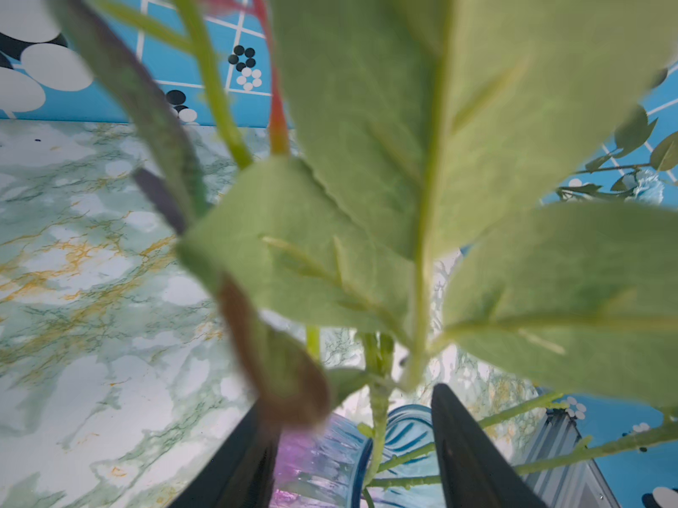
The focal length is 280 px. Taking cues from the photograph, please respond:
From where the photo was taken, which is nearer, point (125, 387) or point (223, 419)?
point (125, 387)

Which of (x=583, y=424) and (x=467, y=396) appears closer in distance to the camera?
(x=467, y=396)

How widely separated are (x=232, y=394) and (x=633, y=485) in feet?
2.68

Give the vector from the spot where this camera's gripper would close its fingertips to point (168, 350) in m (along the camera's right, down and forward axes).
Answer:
(-0.194, 0.055, 0.234)

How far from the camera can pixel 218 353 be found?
356 millimetres

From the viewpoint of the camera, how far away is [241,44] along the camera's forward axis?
0.38 meters

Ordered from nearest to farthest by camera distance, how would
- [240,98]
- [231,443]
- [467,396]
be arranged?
[231,443]
[240,98]
[467,396]

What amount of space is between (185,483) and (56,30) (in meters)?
0.45

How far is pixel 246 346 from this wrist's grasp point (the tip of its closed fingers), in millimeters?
53

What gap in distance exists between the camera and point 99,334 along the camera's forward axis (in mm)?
309

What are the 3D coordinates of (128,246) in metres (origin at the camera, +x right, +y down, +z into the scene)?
(-0.251, -0.010, 0.351)

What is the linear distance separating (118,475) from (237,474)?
0.30m

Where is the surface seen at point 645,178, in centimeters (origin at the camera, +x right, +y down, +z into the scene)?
(39.0, -8.9, 33.7)

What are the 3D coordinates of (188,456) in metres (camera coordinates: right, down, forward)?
(-0.152, 0.192, 0.307)

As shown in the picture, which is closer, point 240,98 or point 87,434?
point 87,434

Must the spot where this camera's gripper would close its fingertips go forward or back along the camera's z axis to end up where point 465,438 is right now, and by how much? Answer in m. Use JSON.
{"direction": "back", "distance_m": 0.030}

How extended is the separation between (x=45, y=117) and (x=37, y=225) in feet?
0.48

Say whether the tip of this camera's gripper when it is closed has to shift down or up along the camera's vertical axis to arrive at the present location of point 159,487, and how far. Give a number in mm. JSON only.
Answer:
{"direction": "down", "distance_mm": 161}

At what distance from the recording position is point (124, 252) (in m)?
0.35

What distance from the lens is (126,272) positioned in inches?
13.39

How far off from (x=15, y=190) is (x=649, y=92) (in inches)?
35.29

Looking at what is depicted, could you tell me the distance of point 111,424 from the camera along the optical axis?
0.949 ft

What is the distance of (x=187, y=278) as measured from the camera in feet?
1.21

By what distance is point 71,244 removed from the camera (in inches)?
12.82

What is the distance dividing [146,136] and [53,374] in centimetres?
34.7

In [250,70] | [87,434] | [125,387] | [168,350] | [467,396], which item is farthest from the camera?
[467,396]

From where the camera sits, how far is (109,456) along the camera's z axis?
0.924 feet
